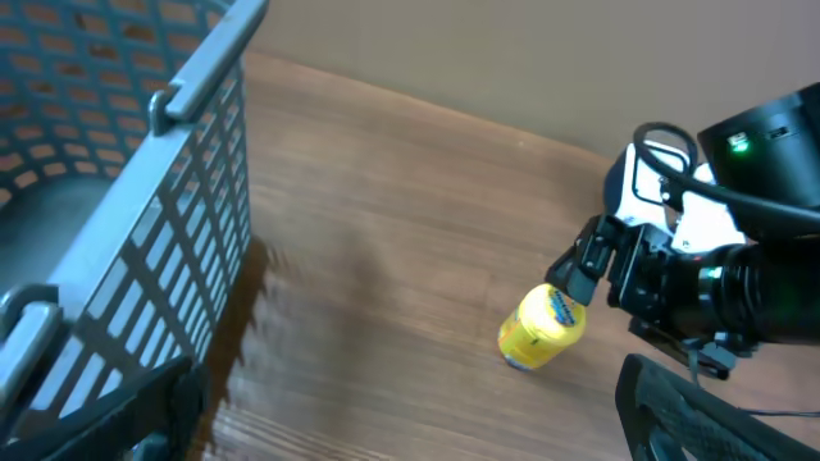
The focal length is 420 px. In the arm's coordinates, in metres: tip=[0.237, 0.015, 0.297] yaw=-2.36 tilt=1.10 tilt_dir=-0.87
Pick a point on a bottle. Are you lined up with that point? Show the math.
Bottle: pixel (542, 325)
Spot straight below the gripper: below the image
Gap right in the image: about 0.154 m
Gap up in the image: about 0.119 m
Image right, in the arm's axes = (cos(yaw), sin(yaw)) = (cos(-2.36), sin(-2.36)) = (-0.710, -0.704)
Image up, in the arm's axes = (-sin(yaw), cos(yaw)) = (0.704, -0.710)
Move = gap right * image right + gap up * image up = 0.154 * (-0.710, -0.704) + 0.119 * (0.704, -0.710) = (-0.026, -0.193) m
Target = tip + move = (0.237, 0.015) + (-0.026, -0.193) = (0.211, -0.178) m
Distance to move = sqrt((-0.026)^2 + (-0.193)^2) = 0.195 m
Lined up (within 0.02 m)? 0.195 >= 0.02, so no
